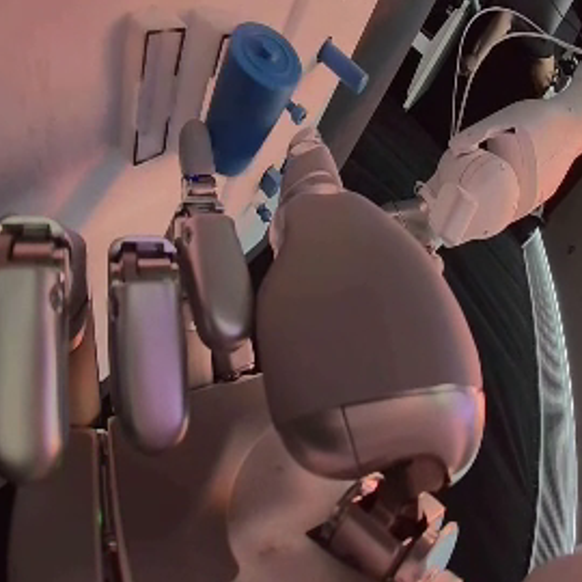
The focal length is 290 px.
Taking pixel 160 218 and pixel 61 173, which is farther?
pixel 160 218

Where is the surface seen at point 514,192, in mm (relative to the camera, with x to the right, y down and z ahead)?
(269, -77, 283)

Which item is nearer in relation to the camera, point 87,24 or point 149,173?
point 87,24

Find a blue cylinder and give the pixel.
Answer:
[246,95]

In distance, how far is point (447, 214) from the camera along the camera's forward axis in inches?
11.96

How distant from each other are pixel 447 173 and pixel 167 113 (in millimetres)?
336

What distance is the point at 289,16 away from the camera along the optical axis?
14.5 centimetres

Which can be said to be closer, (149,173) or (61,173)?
(61,173)

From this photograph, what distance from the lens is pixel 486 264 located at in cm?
184.6

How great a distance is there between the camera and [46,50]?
0.185ft

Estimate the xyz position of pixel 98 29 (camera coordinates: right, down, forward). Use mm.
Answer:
(-66, -70, 67)

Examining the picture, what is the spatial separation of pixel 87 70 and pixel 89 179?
0.160 ft

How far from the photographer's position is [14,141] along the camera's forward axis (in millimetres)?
66

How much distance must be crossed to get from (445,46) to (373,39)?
1412mm

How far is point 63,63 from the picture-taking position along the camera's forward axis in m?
0.065

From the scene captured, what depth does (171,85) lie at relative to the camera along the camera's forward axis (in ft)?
0.328

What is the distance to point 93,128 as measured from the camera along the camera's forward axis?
95 millimetres

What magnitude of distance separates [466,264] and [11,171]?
2.028 m
